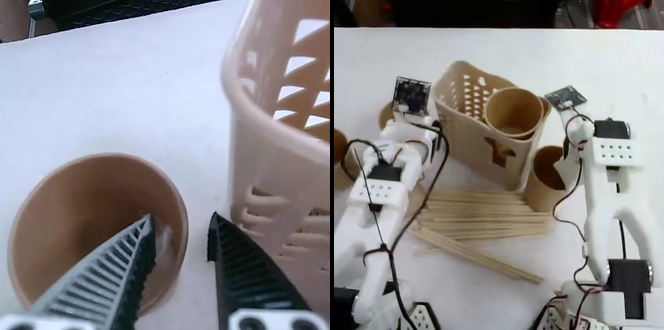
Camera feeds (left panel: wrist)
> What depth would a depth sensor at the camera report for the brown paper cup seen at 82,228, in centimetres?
17.9 centimetres
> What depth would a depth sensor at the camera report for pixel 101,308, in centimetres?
8.3 centimetres
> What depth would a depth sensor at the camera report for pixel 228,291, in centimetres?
8.8 centimetres
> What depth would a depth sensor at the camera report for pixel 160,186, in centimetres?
16.3 centimetres
